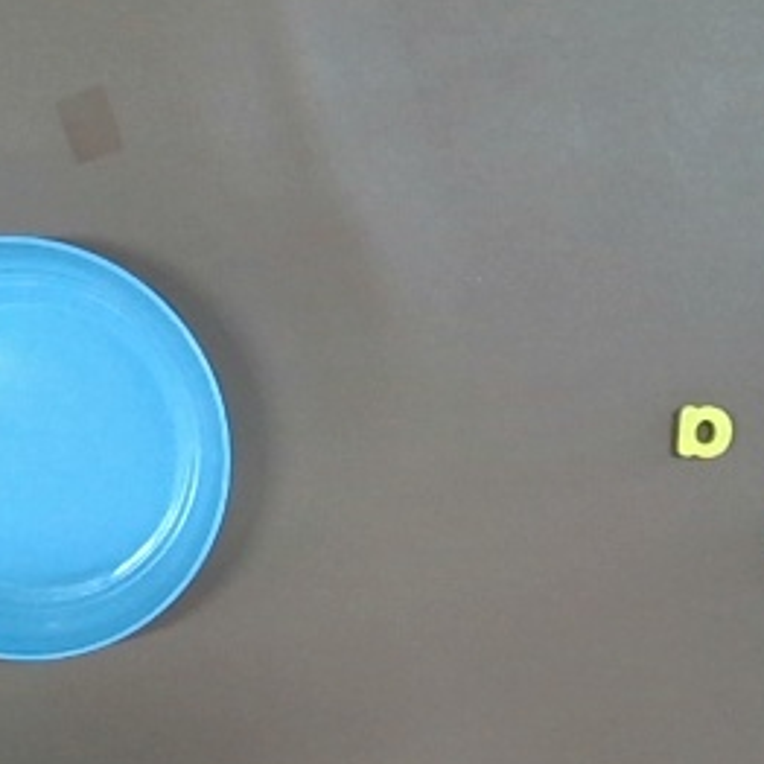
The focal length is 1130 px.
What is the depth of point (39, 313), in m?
0.53
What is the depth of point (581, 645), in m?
0.56
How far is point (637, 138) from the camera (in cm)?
52.2
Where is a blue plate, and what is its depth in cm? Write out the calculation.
Location: (13, 430)
Edge pixels: (17, 237), (17, 657)
Apparent span = 657 - 237 = 420 px
Real span ≈ 19.8 cm
Distance = focal length * real span / apparent span = 1130 * 19.8 / 420 = 53.3 cm
